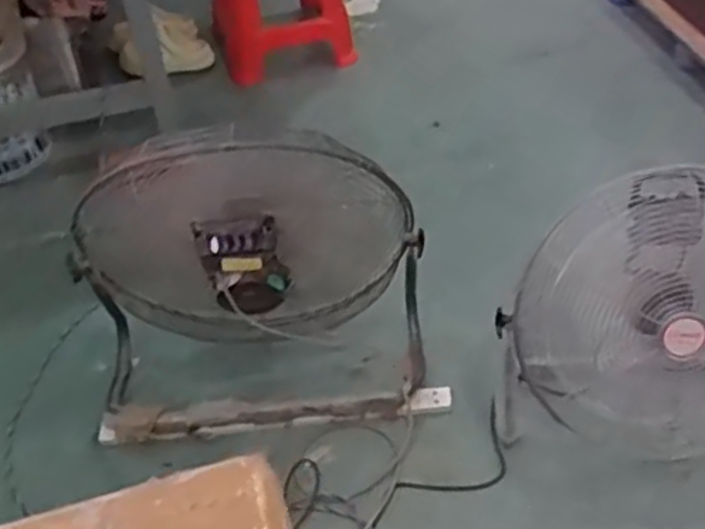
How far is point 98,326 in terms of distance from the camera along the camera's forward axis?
63.66 inches

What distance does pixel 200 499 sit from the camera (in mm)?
549

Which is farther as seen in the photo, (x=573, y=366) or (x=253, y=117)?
(x=253, y=117)

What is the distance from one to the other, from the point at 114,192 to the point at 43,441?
48.3 centimetres

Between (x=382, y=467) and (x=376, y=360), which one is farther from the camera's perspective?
(x=376, y=360)

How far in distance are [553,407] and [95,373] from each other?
82.7 cm

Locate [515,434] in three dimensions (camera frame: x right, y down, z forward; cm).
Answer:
(27.0, 28.1, 132.2)

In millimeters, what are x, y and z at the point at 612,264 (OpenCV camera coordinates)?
(379, 0, 1154)

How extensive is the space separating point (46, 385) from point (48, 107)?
633 mm

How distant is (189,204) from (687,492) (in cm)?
90.9

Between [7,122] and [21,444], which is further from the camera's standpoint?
[7,122]

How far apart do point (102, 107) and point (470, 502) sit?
1.117 metres

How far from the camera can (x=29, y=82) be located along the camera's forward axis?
184.2 cm

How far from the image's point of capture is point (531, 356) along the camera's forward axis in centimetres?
138.9

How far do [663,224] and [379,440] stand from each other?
1.970 ft

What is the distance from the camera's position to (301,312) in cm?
145.5

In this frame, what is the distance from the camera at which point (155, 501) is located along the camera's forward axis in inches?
21.61

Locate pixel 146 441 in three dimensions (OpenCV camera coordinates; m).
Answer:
(-0.352, 0.305, 1.430)

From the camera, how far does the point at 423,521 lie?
1.316m

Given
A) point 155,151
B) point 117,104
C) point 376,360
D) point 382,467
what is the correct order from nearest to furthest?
1. point 155,151
2. point 382,467
3. point 376,360
4. point 117,104

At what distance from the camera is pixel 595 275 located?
117.2 centimetres

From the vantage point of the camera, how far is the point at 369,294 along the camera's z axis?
4.782 ft

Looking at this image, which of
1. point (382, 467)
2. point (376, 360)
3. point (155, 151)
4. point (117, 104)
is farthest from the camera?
point (117, 104)
